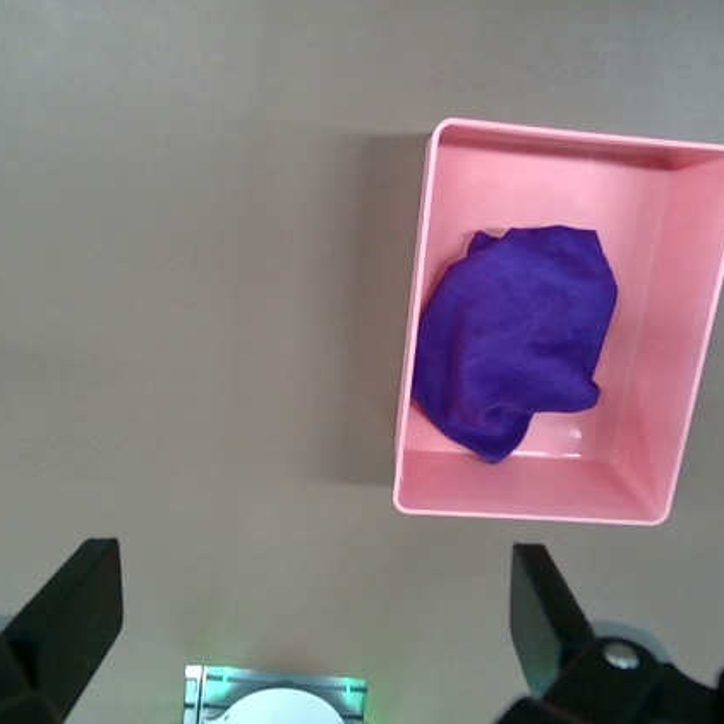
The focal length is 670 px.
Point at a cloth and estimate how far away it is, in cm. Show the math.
Location: (520, 338)
Edge pixels: (490, 462), (533, 229)
Size in the image = √((533 − 490)² + (462 − 229)²) = 237 px
Physical size ≈ 22.7 cm
Distance from the camera = focal length × physical size / size in the image = 670 × 22.7 / 237 = 64.2 cm
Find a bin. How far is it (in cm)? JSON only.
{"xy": [702, 330], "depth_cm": 54.0}
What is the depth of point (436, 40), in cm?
55.8
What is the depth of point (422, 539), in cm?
68.5
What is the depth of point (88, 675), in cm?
13.4
